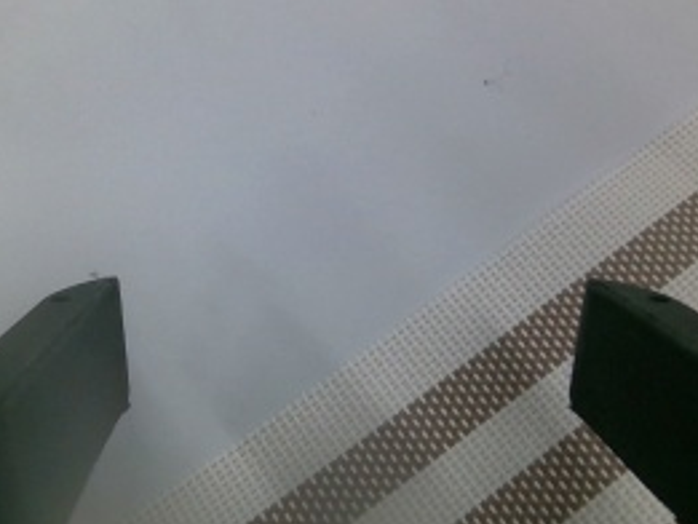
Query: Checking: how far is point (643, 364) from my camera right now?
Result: around 8.1 centimeters
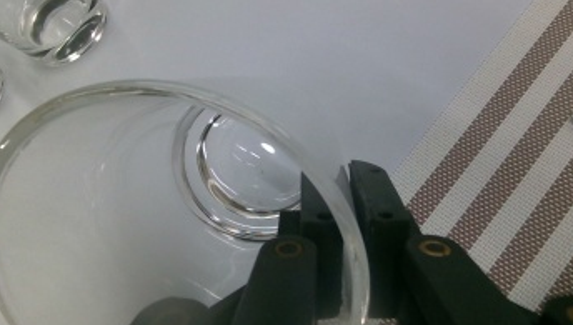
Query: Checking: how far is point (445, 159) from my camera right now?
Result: around 17.5 centimeters
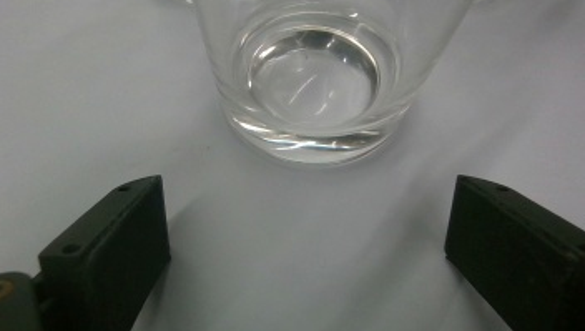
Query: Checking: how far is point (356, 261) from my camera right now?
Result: around 10.5 centimeters
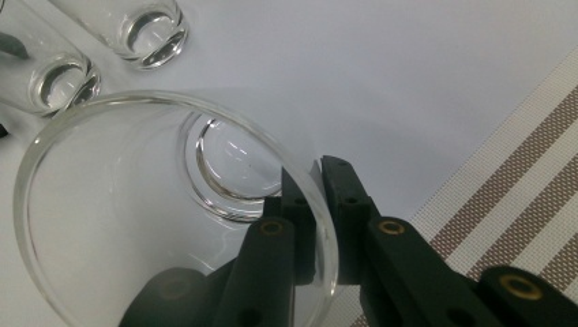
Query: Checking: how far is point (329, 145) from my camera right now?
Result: around 19.4 centimeters
